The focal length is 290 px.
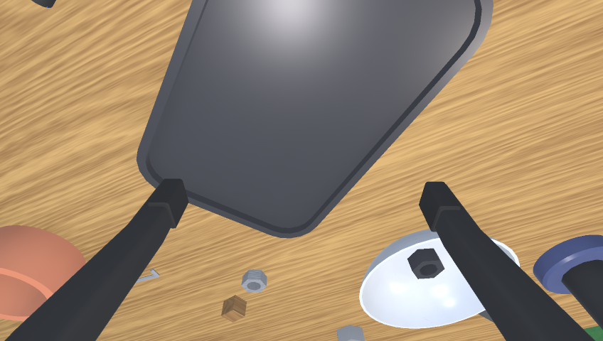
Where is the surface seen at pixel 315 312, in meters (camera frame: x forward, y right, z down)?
(0.410, 0.019, 0.199)

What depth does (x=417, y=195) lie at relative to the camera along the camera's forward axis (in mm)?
291

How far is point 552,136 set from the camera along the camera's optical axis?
0.844 ft

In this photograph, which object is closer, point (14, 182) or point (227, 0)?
point (227, 0)

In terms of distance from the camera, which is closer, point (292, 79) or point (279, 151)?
point (292, 79)

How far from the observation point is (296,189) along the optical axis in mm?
278

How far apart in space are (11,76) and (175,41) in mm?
126

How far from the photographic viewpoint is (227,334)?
438 millimetres

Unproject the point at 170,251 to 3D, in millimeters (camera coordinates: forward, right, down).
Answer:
(327, -147, 91)

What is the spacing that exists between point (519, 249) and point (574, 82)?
0.205 m

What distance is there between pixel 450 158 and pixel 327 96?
0.431 feet

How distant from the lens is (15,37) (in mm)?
198

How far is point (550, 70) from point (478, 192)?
0.121 metres

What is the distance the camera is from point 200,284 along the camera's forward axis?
1.194ft

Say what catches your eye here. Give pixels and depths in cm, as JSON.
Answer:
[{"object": "tray", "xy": [298, 99], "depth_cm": 22.7}, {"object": "nut", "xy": [254, 277], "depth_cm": 34.2}, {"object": "bowl", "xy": [414, 296], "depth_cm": 36.8}, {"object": "hex key", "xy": [150, 276], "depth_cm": 34.7}, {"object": "cube", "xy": [234, 308], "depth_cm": 36.5}]

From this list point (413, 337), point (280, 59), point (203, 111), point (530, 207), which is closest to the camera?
point (280, 59)

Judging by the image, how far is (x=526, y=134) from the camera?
256 millimetres

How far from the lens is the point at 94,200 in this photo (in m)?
0.282
